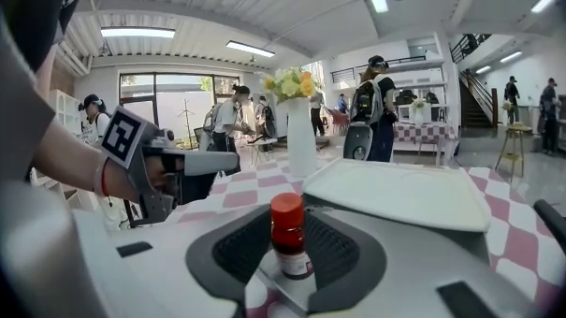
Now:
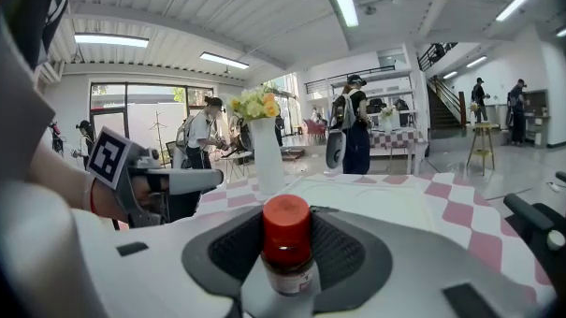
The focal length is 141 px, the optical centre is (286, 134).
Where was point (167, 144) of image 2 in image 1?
[195, 130]
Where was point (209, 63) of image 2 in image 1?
[235, 51]
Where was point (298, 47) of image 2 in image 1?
[325, 34]
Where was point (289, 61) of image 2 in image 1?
[315, 49]
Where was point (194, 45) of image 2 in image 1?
[219, 34]
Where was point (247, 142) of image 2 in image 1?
[272, 130]
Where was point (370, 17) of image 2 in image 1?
[399, 3]
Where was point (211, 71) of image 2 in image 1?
[237, 60]
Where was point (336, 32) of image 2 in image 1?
[364, 18]
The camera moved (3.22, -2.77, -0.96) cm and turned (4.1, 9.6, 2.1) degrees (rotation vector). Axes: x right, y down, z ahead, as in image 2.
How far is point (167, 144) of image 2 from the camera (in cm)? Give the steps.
Same point in image 1: (195, 130)
Lens distortion: too large to triangulate
Estimated depth ≈ 262.6 cm
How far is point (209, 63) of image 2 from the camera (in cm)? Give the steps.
Same point in image 1: (235, 51)
Lens distortion: too large to triangulate
Estimated depth ≈ 332.9 cm
